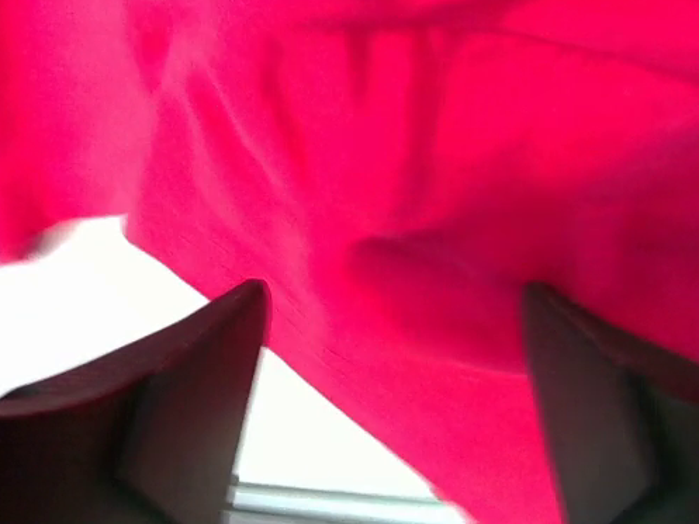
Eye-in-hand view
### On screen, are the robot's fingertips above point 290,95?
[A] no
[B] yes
A

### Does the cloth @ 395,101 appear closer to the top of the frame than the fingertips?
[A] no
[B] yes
B

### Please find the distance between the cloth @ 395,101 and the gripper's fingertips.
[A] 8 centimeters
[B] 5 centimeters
B

